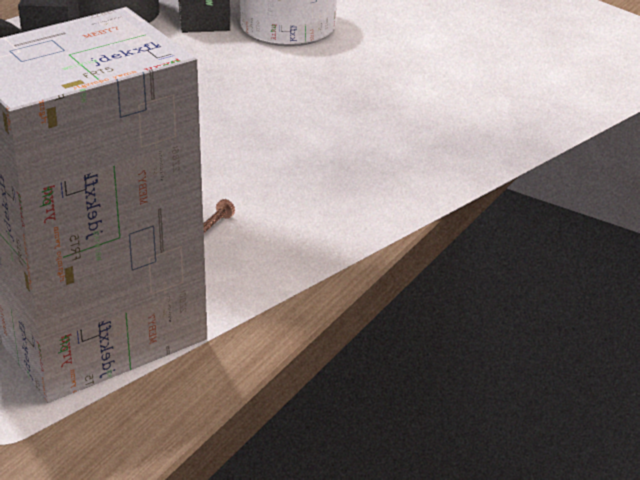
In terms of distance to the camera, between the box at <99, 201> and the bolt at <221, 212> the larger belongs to the bolt.
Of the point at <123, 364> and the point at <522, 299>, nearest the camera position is the point at <123, 364>.
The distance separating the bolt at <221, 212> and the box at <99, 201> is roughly 18cm.
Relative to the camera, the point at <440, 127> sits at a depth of 86cm.
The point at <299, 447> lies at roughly 186cm from the camera.
